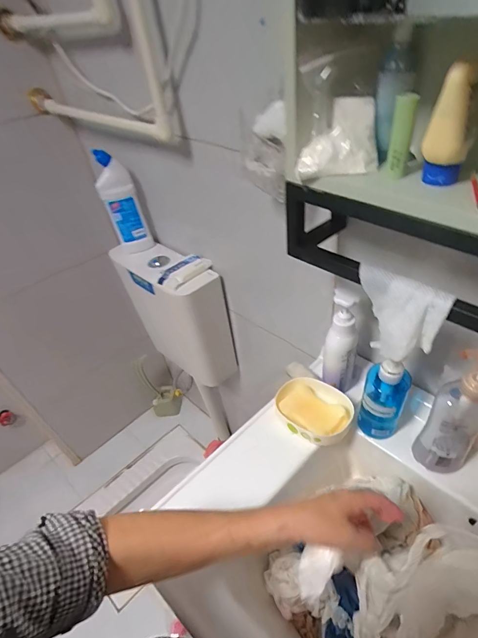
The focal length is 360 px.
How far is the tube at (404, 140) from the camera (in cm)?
36.5
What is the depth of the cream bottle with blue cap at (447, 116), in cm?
33.2
